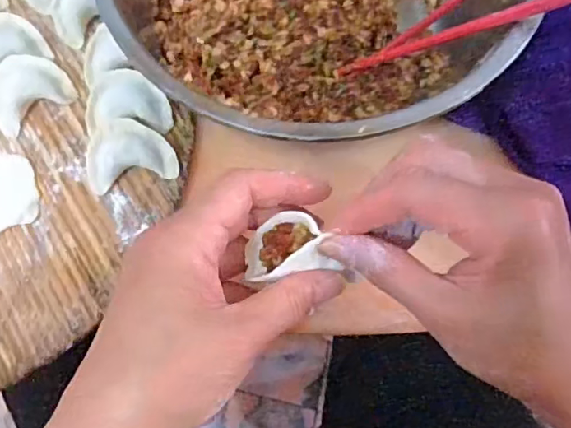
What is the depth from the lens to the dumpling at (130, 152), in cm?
34.7
